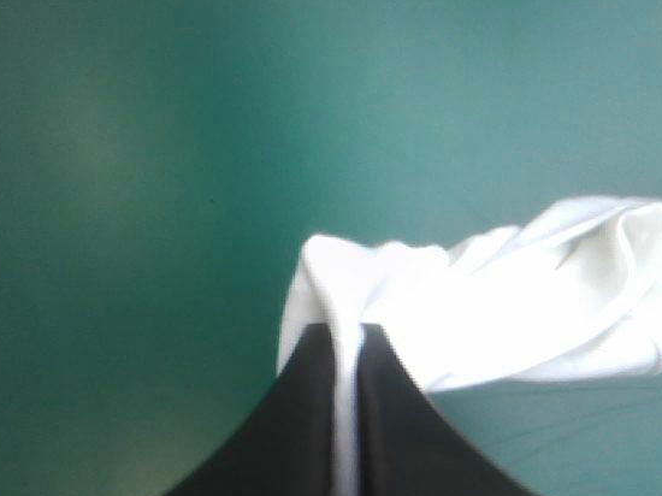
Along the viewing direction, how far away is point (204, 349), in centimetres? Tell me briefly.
Relative to the camera, point (204, 349) sits at a depth of 27.2 centimetres.

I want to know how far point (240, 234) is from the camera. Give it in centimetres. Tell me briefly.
The camera is separated from point (240, 234) by 27.8 centimetres.

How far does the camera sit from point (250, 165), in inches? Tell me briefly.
Seen from the camera, point (250, 165) lies at a depth of 11.1 inches.

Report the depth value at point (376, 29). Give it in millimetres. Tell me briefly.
Seen from the camera, point (376, 29) lies at a depth of 285 millimetres.

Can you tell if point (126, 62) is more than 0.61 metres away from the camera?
No

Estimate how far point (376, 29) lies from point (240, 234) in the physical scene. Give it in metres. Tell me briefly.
The direct distance between point (240, 234) and point (376, 29) works out to 0.119 metres.

